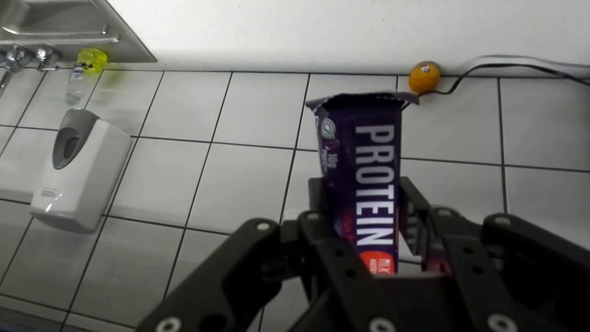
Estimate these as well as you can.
Looking at this photo, what's the depth of point (375, 149)?
I'd say 14 cm.

Which sits further from the lens, point (498, 302) or point (20, 204)?
Farther: point (20, 204)

Which is nearest the camera out of point (571, 216) and point (394, 159)?
Should be point (394, 159).

Which has the larger distance to the camera, point (235, 86) or point (349, 175)?
Point (235, 86) lies farther out.

how far is it point (375, 149) to point (394, 159)
About 1 cm, straight-line.

distance from point (235, 86) to point (498, 302)?
I'd say 82 cm.

